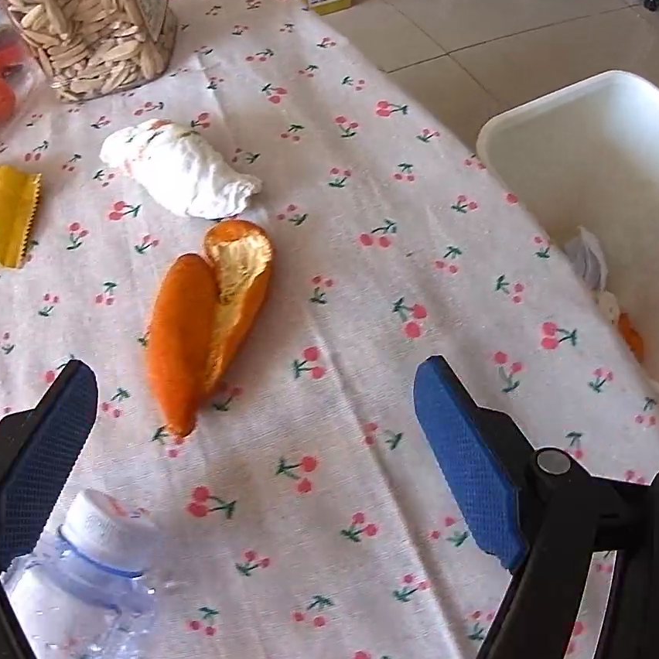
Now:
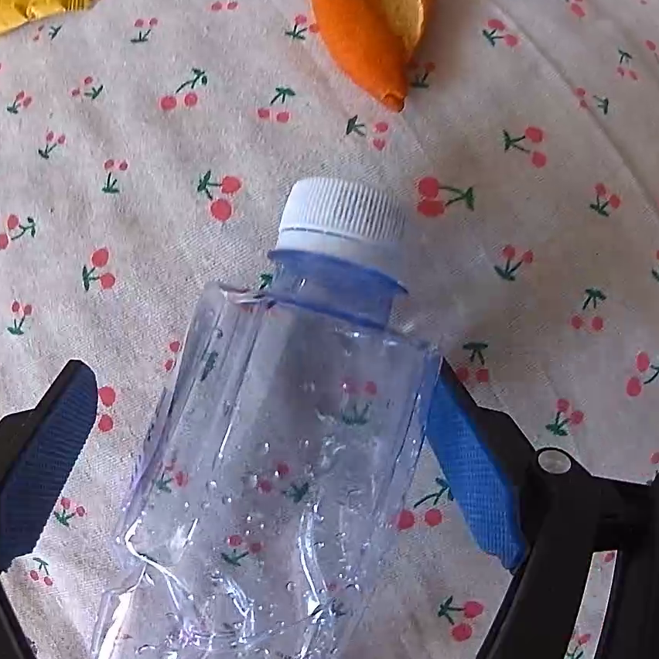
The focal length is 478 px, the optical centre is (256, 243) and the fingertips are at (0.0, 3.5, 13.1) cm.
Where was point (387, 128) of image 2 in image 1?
[182, 442]
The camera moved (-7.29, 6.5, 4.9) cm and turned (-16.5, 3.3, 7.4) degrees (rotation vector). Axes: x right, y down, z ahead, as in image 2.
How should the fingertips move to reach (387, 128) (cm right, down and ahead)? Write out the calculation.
In image 1: (182, 442)
Lens distortion: significant, but it mostly cancels in the depth
Without the rotation = (182, 442) rotated by (16.5, -3.3, -7.4) degrees = (176, 304)
Parallax in x = 176 - 387 = -211 px
Pixels from centre = 176 - 256 = -80 px
Depth = (focal length · move right - pixels from centre · move ahead) / parallax = (478 · (-7.29) - (-80) · 4.9) / (-211) = (-3484.62 - (-392)) / (-211) = -3092.62 / (-211) = 14.7 cm
Right of the camera ≈ 4.2 cm
Down from the camera ≈ -3.7 cm
From the fingertips = (right, down, depth) - fingertips = (4.2, -3.7, 14.7) - (0.0, 3.5, 13.1) = (4.2, -7.2, 1.6) cm
Between the fingers? no
